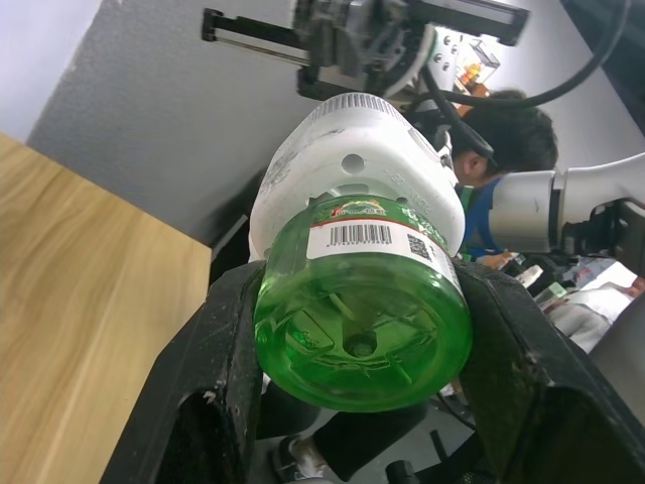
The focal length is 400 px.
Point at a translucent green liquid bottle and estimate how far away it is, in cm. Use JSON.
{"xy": [364, 320], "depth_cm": 7.8}
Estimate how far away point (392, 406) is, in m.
0.088
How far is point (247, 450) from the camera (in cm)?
6.9
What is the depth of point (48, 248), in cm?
37.9
